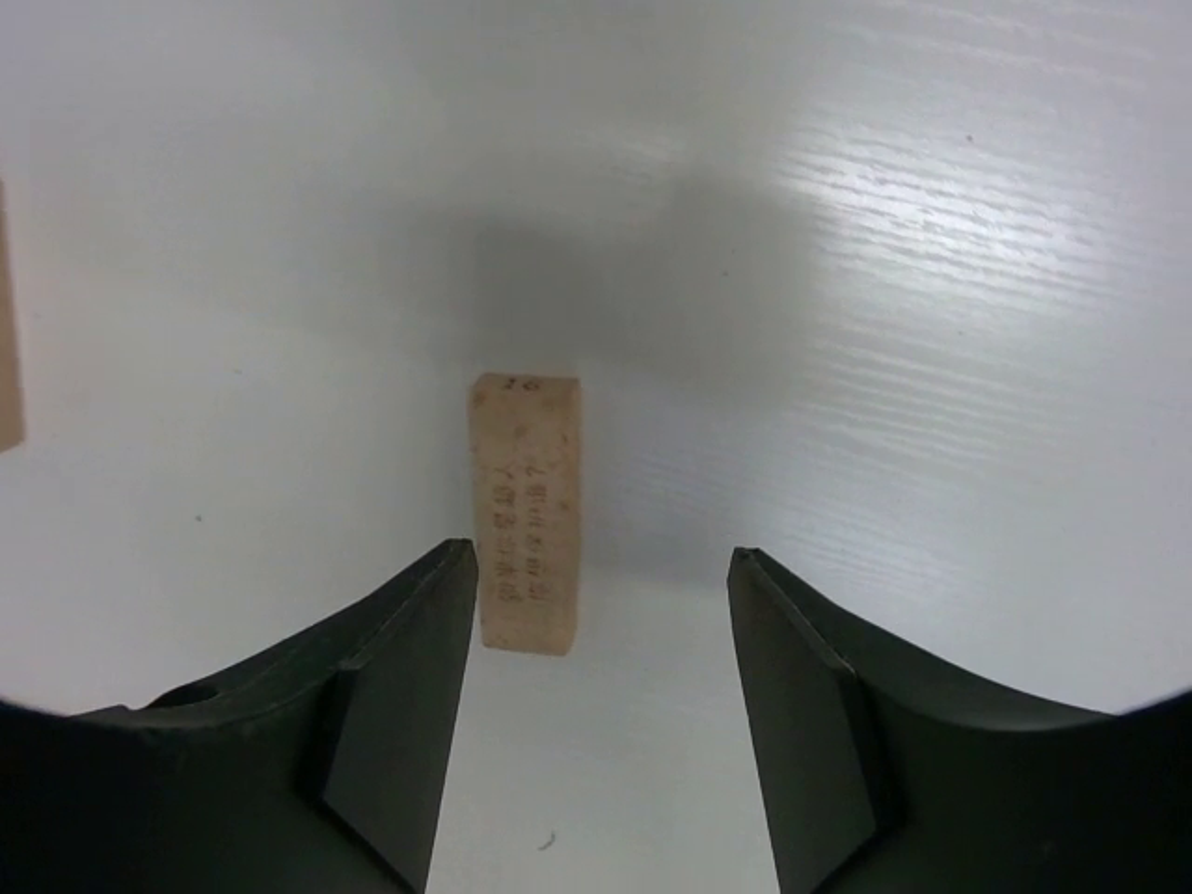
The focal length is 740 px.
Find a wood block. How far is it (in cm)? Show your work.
Position in the image: (524, 418)
Edges: (475, 514), (580, 514)
Span in the image = 580 - 475 = 105 px
Actual span ≈ 2.6 cm
Depth = focal length * actual span / span in the image = 740 * 2.6 / 105 = 18.3 cm
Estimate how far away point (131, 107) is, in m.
0.167
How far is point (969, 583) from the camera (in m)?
0.188
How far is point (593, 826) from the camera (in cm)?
24.2
